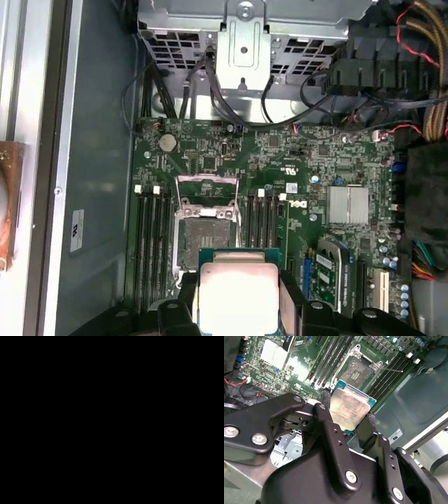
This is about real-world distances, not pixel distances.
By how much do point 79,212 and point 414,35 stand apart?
323mm

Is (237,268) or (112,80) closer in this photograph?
(237,268)

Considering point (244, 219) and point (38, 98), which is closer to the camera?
point (244, 219)

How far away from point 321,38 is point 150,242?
27.2 cm

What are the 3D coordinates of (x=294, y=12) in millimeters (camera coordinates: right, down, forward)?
(66, -143, 249)

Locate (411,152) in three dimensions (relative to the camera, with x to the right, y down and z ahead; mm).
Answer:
(201, -20, 291)

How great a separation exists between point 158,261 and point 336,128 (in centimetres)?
25.5

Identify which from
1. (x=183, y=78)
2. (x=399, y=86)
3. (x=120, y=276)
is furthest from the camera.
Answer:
(x=183, y=78)

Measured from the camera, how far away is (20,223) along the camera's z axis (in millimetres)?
335

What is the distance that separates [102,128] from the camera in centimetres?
23.5

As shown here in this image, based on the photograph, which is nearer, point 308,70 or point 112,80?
point 112,80

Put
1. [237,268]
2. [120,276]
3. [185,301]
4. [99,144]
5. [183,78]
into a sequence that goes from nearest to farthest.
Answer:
[185,301] → [237,268] → [99,144] → [120,276] → [183,78]

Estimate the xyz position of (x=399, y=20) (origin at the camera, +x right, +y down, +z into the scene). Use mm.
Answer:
(154, -131, 240)

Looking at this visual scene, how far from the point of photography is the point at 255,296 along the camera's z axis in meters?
0.147

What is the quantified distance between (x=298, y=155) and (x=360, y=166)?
74mm

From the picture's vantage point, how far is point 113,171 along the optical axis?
272 mm

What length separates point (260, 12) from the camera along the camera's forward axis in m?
0.249

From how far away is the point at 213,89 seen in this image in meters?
0.262

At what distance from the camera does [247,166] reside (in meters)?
0.322

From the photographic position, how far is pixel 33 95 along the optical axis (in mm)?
345

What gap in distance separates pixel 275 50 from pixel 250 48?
4.2 cm

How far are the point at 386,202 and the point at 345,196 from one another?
5.3 centimetres

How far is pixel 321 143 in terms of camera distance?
32.4cm
